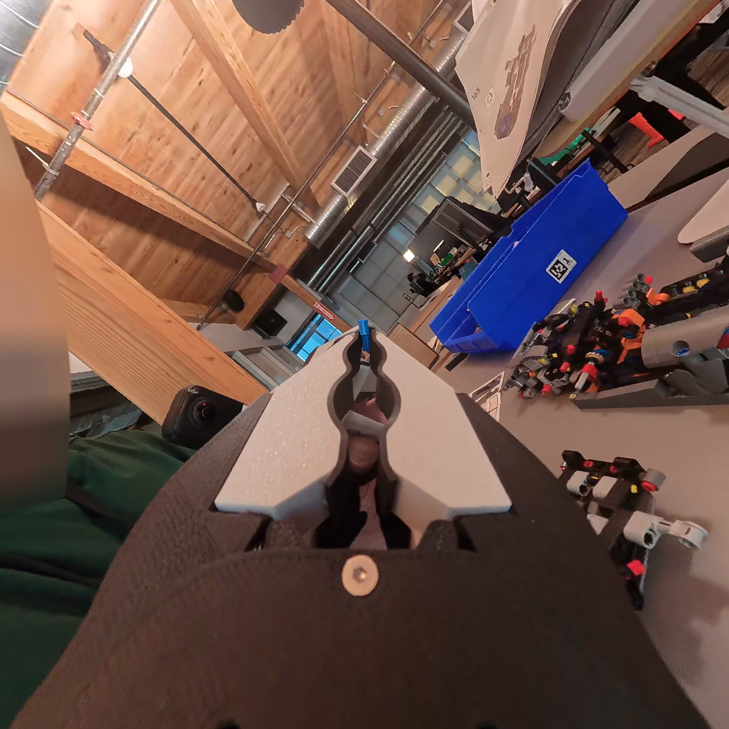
distance from camera to point column 335, row 208? ~4655mm
Find the difference in distance from the camera, point column 84, row 224 versus point column 489, row 346. ~2139mm
Give me the direct distance from point column 489, row 346 to point column 103, row 543. ~499mm
Depth reading at point column 103, row 543? ~273mm
In the actual world, point column 533, row 520 is how far from point column 95, row 287? ~931mm
Tell me which of point column 533, row 520 and point column 95, row 287 sits nearer to the lens. point column 533, row 520
What's the depth to point column 85, row 88? ~2032mm
